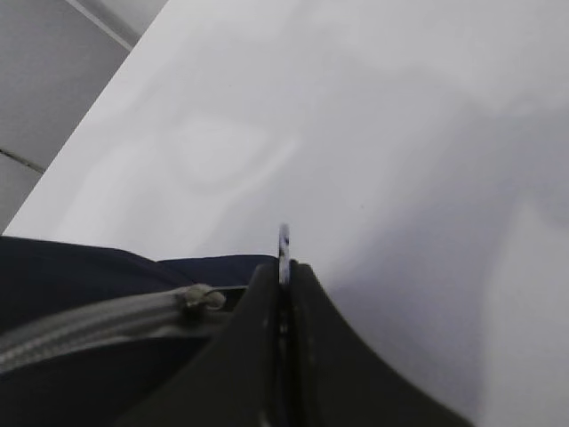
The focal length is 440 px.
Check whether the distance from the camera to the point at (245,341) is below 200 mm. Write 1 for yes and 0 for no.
1
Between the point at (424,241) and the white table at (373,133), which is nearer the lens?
point at (424,241)
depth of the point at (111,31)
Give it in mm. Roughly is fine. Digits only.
1057
